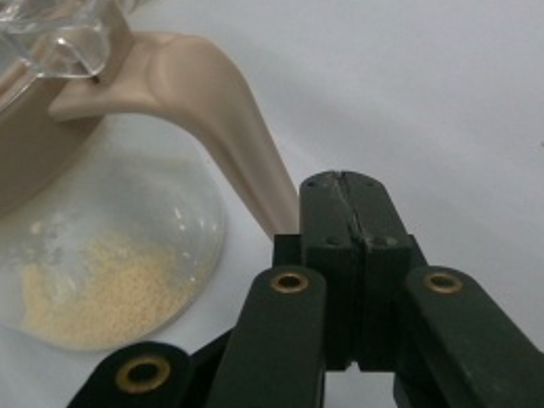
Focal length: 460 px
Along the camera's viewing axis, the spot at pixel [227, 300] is 148mm out.
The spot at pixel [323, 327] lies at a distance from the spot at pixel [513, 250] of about 95mm.
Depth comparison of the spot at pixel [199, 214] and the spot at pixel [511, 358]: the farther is the spot at pixel [199, 214].
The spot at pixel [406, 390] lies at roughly 73mm from the camera.
